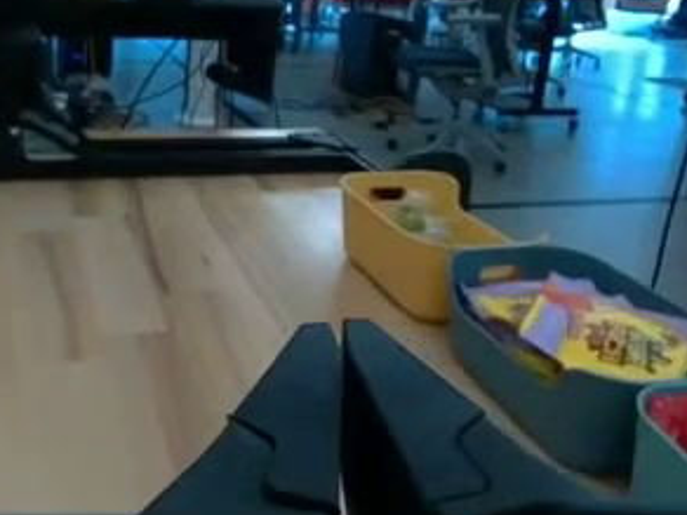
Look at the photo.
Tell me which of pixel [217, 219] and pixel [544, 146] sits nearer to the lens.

pixel [217, 219]

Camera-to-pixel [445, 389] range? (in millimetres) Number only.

85

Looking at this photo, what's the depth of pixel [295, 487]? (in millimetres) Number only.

62

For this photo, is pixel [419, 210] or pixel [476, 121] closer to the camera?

pixel [419, 210]

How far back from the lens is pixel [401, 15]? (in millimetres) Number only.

4748

